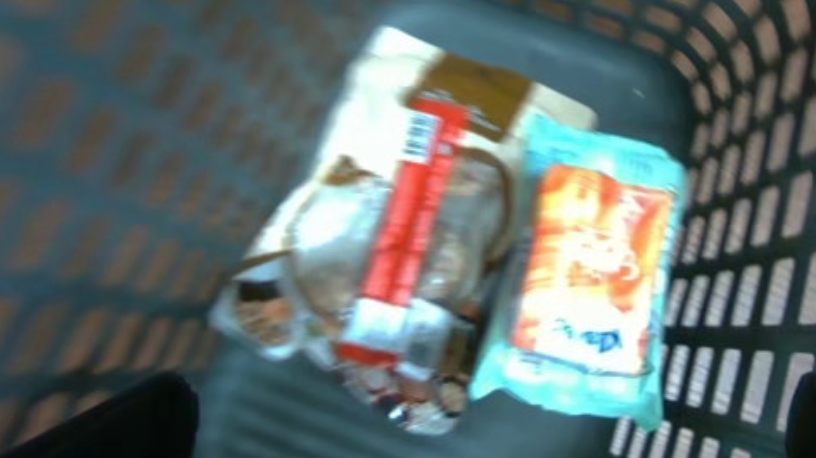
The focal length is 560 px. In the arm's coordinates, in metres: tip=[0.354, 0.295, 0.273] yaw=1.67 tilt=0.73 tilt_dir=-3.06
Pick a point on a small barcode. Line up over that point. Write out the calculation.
Small barcode: at (424, 123)
Spot straight below the gripper: (473, 378)
Error right in the picture ~ -0.032 m
Error up in the picture ~ 0.144 m
Picture right, in the arm's axes = (cos(yaw), sin(yaw)) = (cos(1.67), sin(1.67)) = (-0.099, 0.995)
Picture up, in the arm's axes = (-sin(yaw), cos(yaw)) = (-0.995, -0.099)
Move = error right * picture right + error up * picture up = -0.032 * (-0.099, 0.995) + 0.144 * (-0.995, -0.099) = (-0.140, -0.046) m
Target = tip + move = (0.354, 0.295) + (-0.140, -0.046) = (0.214, 0.249) m
Distance to move = sqrt((-0.140)**2 + (-0.046)**2) = 0.147 m
Already lined up (within 0.02 m)? 0.147 >= 0.02, so no
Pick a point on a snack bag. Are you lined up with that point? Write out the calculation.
Snack bag: at (571, 351)
Spot straight below the gripper: (473, 378)
Error right in the picture ~ 0.037 m
Error up in the picture ~ 0.010 m
Picture right, in the arm's axes = (cos(yaw), sin(yaw)) = (cos(1.67), sin(1.67)) = (-0.099, 0.995)
Picture up, in the arm's axes = (-sin(yaw), cos(yaw)) = (-0.995, -0.099)
Move = error right * picture right + error up * picture up = 0.037 * (-0.099, 0.995) + 0.010 * (-0.995, -0.099) = (-0.014, 0.036) m
Target = tip + move = (0.354, 0.295) + (-0.014, 0.036) = (0.340, 0.331) m
Distance to move = sqrt((-0.014)**2 + 0.036**2) = 0.039 m
Lined up (within 0.02 m)? 0.039 >= 0.02, so no
